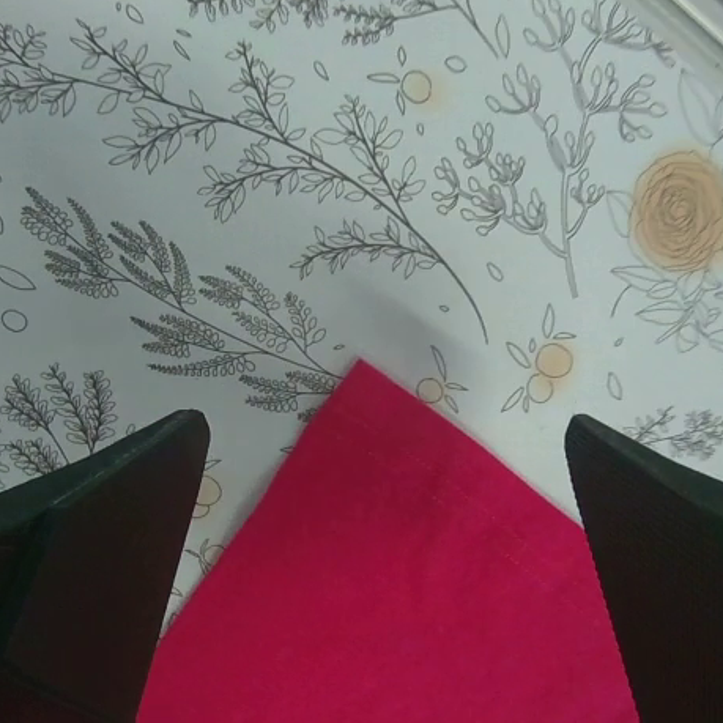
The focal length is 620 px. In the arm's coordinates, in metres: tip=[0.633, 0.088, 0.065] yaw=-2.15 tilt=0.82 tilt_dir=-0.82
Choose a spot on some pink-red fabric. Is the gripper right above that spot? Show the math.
Pink-red fabric: pixel (397, 585)
Going straight down, the gripper lands at: (352, 400)
Error right in the picture: about 0.016 m
Error up in the picture: about -0.060 m
Picture right, in the arm's axes = (cos(yaw), sin(yaw)) = (cos(-2.15), sin(-2.15)) = (-0.547, -0.837)
Picture up, in the arm's axes = (-sin(yaw), cos(yaw)) = (0.837, -0.547)
Move = error right * picture right + error up * picture up = 0.016 * (-0.547, -0.837) + (-0.060) * (0.837, -0.547) = (-0.059, 0.019) m
New position = tip + move = (0.633, 0.088) + (-0.059, 0.019) = (0.574, 0.107) m
Distance to move = sqrt((-0.059)^2 + 0.019^2) = 0.062 m
Lined up (within 0.02 m)? 0.062 >= 0.02, so no
